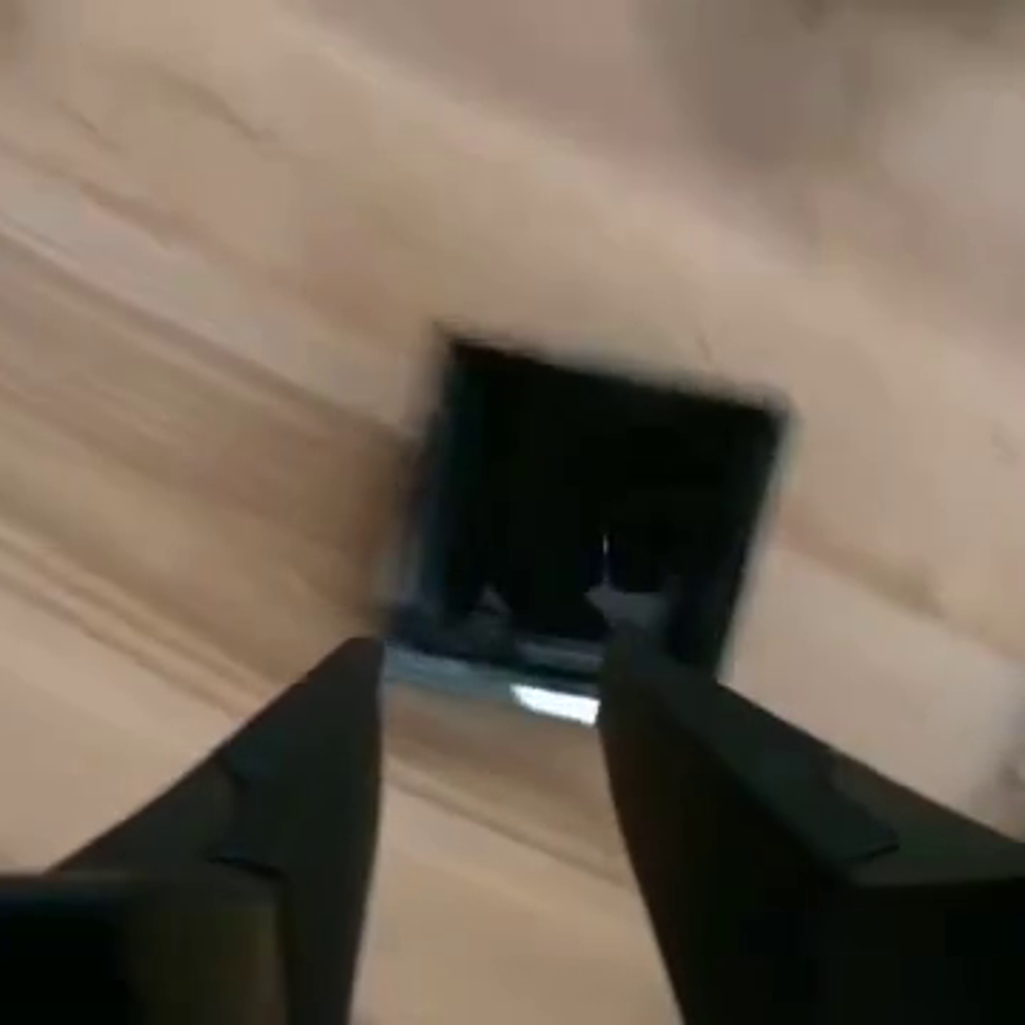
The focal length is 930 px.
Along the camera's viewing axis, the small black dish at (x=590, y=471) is 17.1 cm out.
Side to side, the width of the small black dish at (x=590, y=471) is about 6.4 cm.
